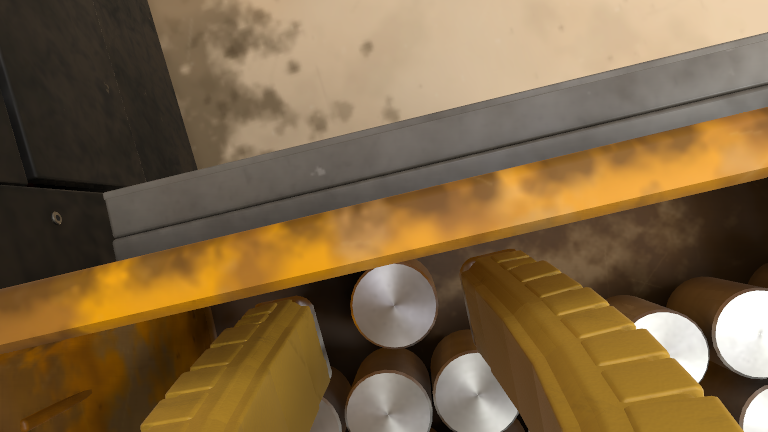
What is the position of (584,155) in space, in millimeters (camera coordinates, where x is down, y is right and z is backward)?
(-11, 37, -102)

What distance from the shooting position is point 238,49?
91.9 cm

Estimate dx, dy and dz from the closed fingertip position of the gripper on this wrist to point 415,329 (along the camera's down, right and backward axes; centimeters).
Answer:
(0.5, 0.7, -1.7)

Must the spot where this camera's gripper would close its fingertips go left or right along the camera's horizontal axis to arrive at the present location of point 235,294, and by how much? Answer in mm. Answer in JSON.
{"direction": "left", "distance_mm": 31}

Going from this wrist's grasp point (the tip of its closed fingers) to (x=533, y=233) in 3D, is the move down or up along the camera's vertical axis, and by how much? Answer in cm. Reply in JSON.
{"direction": "up", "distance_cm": 2.5}

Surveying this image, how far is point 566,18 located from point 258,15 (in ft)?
1.630

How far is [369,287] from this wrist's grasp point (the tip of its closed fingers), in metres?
0.022

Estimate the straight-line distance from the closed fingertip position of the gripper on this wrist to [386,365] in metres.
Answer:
0.030

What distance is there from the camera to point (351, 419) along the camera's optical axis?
184mm

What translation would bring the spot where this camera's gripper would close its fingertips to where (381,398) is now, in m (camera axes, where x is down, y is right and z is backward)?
(0.028, -0.004, -0.018)

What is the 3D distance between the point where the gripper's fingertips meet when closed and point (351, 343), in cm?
5.9

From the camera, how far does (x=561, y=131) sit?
0.830 ft

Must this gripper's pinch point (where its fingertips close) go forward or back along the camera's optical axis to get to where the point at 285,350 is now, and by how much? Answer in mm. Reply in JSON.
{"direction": "back", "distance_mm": 26}

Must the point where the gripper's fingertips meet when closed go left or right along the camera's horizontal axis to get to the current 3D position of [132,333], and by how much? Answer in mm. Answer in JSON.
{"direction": "left", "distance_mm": 80}

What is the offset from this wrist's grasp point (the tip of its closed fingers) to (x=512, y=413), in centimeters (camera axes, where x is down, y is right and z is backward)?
(3.2, 3.9, -1.5)

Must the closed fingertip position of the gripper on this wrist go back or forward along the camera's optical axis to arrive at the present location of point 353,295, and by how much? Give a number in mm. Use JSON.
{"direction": "forward", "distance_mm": 19}

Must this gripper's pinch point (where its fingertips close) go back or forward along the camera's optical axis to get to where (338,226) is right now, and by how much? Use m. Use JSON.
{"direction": "back", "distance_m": 0.061}

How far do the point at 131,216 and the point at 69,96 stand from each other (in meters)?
0.379

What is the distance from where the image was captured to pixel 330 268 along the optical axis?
0.104 m

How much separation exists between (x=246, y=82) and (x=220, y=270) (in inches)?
34.15
